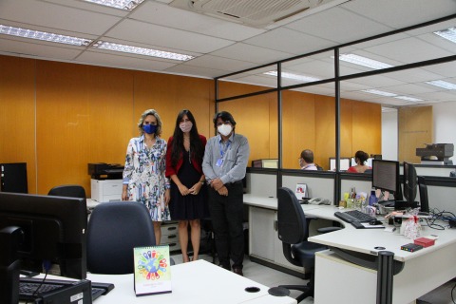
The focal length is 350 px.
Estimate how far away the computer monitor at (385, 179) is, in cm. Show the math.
Edge pixels: (385, 160), (385, 191)
Real size ~ 27.6 cm
Size in the image = 191 - 160 = 31 px
Depth = focal length * real size / size in the image = 350 * 27.6 / 31 = 311.6 cm
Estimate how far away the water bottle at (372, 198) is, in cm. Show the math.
Edge pixels: (373, 189), (372, 205)
Real size ~ 15.4 cm
Size in the image = sqrt((373 - 372)**2 + (205 - 189)**2) = 16 px
Depth = focal length * real size / size in the image = 350 * 15.4 / 16 = 336.9 cm
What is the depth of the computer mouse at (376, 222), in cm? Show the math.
Edge pixels: (369, 222), (382, 222)
Real size ~ 10.4 cm
Size in the image = 382 - 369 = 13 px
Depth = focal length * real size / size in the image = 350 * 10.4 / 13 = 280.0 cm
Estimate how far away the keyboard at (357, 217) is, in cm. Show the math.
Edge pixels: (335, 216), (373, 216)
Real size ~ 31.8 cm
Size in the image = 373 - 335 = 38 px
Depth = focal length * real size / size in the image = 350 * 31.8 / 38 = 292.9 cm
